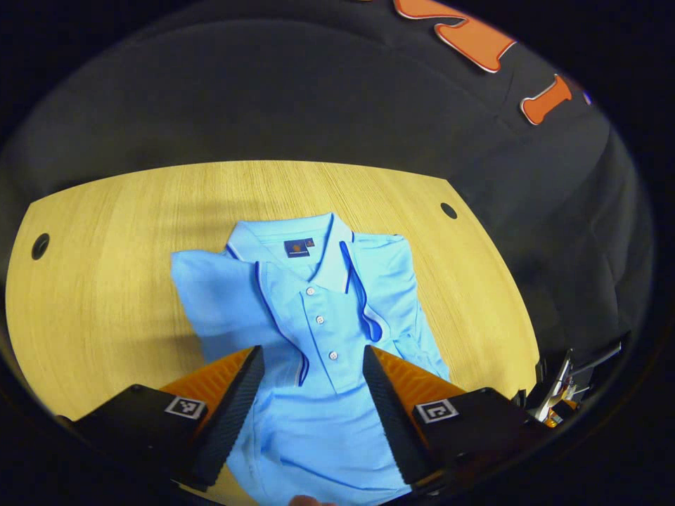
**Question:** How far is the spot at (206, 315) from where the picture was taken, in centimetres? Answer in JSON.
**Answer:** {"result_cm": 19.6}

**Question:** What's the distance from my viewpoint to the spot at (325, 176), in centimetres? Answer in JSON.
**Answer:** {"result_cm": 40.1}

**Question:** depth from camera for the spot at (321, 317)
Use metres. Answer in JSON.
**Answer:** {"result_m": 0.241}

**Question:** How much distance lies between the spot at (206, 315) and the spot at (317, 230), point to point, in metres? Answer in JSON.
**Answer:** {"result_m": 0.189}

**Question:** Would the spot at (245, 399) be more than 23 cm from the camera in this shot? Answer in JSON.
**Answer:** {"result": false}

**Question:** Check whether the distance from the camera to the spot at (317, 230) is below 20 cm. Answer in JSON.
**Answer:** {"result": false}

